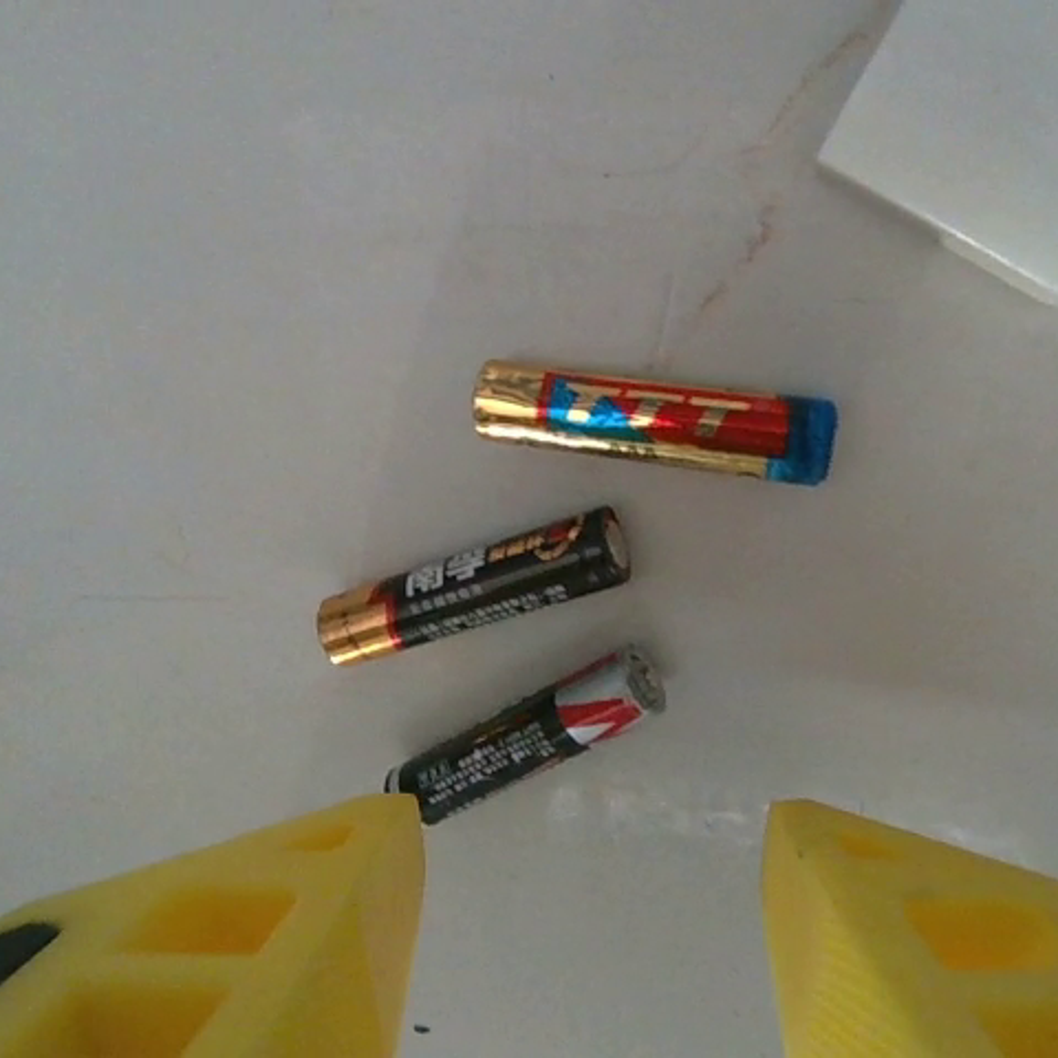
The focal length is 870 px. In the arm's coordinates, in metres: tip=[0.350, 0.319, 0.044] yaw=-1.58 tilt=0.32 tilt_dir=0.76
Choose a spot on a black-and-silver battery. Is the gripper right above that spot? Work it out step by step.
Black-and-silver battery: at (532, 739)
Going straight down, the gripper lands at: (637, 729)
Gap right in the picture: about -0.012 m
Gap up in the picture: about 0.002 m
Picture right, in the arm's axes = (cos(yaw), sin(yaw)) = (cos(-1.58), sin(-1.58)) = (-0.009, -1.000)
Picture up, in the arm's axes = (-sin(yaw), cos(yaw)) = (1.000, -0.009)
Move = gap right * picture right + gap up * picture up = -0.012 * (-0.009, -1.000) + 0.002 * (1.000, -0.009) = (0.002, 0.012) m
Goal = tip + move = (0.350, 0.319) + (0.002, 0.012) = (0.352, 0.331) m
Distance to move = sqrt(0.002^2 + 0.012^2) = 0.012 m
Lined up (within 0.02 m)? 0.012 < 0.02, so yes
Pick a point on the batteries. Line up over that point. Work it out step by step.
Batteries: at (472, 583)
Going straight down, the gripper lands at: (637, 729)
Gap right in the picture: about -0.020 m
Gap up in the picture: about 0.023 m
Picture right, in the arm's axes = (cos(yaw), sin(yaw)) = (cos(-1.58), sin(-1.58)) = (-0.009, -1.000)
Picture up, in the arm's axes = (-sin(yaw), cos(yaw)) = (1.000, -0.009)
Move = gap right * picture right + gap up * picture up = -0.020 * (-0.009, -1.000) + 0.023 * (1.000, -0.009) = (0.023, 0.020) m
Goal = tip + move = (0.350, 0.319) + (0.023, 0.020) = (0.373, 0.339) m
Distance to move = sqrt(0.023^2 + 0.020^2) = 0.030 m
Already lined up (within 0.02 m)? 0.030 >= 0.02, so no
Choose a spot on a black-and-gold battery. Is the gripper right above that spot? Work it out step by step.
Black-and-gold battery: at (413, 607)
Going straight down, the gripper lands at: (637, 729)
Gap right in the picture: about -0.028 m
Gap up in the picture: about 0.019 m
Picture right, in the arm's axes = (cos(yaw), sin(yaw)) = (cos(-1.58), sin(-1.58)) = (-0.009, -1.000)
Picture up, in the arm's axes = (-sin(yaw), cos(yaw)) = (1.000, -0.009)
Move = gap right * picture right + gap up * picture up = -0.028 * (-0.009, -1.000) + 0.019 * (1.000, -0.009) = (0.019, 0.028) m
Goal = tip + move = (0.350, 0.319) + (0.019, 0.028) = (0.369, 0.347) m
Distance to move = sqrt(0.019^2 + 0.028^2) = 0.034 m
Lined up (within 0.02 m)? 0.034 >= 0.02, so no
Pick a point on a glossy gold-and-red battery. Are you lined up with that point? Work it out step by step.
Glossy gold-and-red battery: at (653, 422)
Going straight down, the gripper lands at: (637, 729)
Gap right in the picture: about 0.003 m
Gap up in the picture: about 0.044 m
Picture right, in the arm's axes = (cos(yaw), sin(yaw)) = (cos(-1.58), sin(-1.58)) = (-0.009, -1.000)
Picture up, in the arm's axes = (-sin(yaw), cos(yaw)) = (1.000, -0.009)
Move = gap right * picture right + gap up * picture up = 0.003 * (-0.009, -1.000) + 0.044 * (1.000, -0.009) = (0.044, -0.003) m
Goal = tip + move = (0.350, 0.319) + (0.044, -0.003) = (0.394, 0.316) m
Distance to move = sqrt(0.044^2 + (-0.003)^2) = 0.044 m
Lined up (within 0.02 m)? 0.044 >= 0.02, so no
